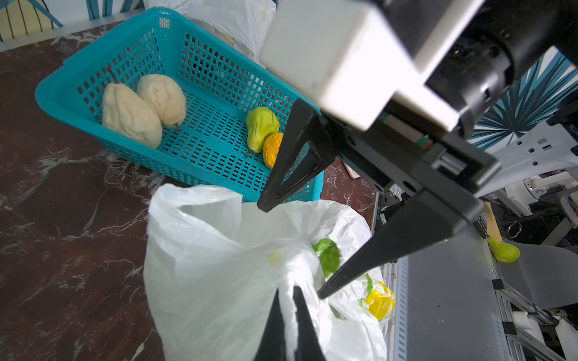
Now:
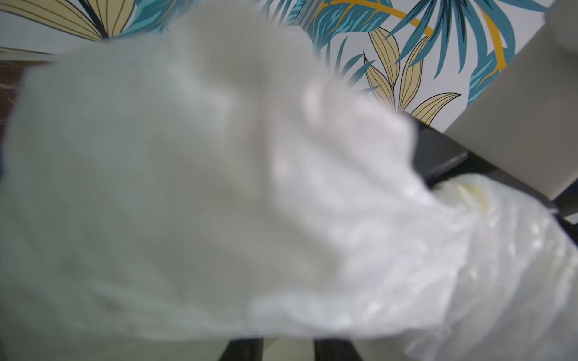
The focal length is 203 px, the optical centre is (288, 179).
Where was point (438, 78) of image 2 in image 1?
out of view
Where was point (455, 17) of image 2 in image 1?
out of view
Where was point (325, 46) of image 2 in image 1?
out of view
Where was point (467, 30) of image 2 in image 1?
out of view
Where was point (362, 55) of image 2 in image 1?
out of view
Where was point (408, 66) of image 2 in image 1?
out of view
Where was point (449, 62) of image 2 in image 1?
out of view
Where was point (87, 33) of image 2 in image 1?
out of view
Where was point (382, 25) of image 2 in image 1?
out of view
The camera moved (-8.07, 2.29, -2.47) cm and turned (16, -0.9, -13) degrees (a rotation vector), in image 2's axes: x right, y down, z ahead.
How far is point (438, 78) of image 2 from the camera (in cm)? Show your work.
Match in image 1: out of view, so can't triangulate
Depth ≈ 56.8 cm
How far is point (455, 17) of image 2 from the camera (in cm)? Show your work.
Match in image 1: out of view, so can't triangulate
Depth ≈ 51.1 cm
